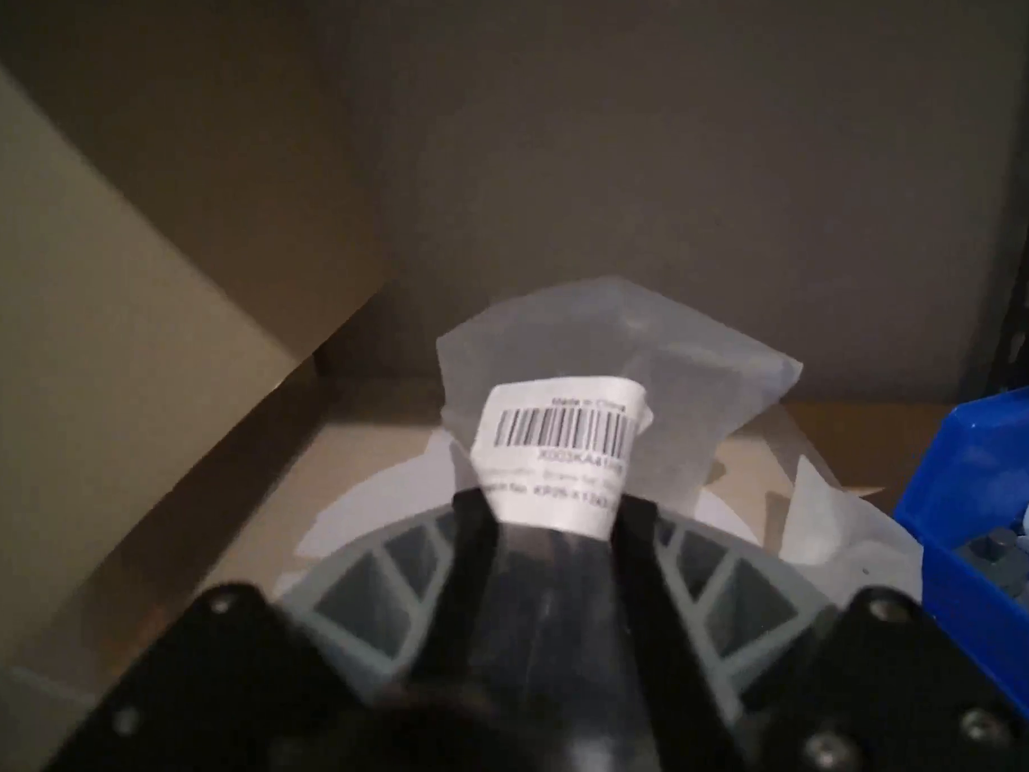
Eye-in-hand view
> Give me the width of the white barcode label at <555, 439>, please. A rough figure will do. Spell it out.
Thirty-four millimetres.
> whats closer to the camera the white barcode label at <555, 439> or the blue bin at <1011, 446>
The white barcode label.
> Estimate the distance that separates the blue bin at <1011, 446> and the white barcode label at <555, 439>. A rough figure will do. Spell it out.
One hundred seventy-three millimetres.
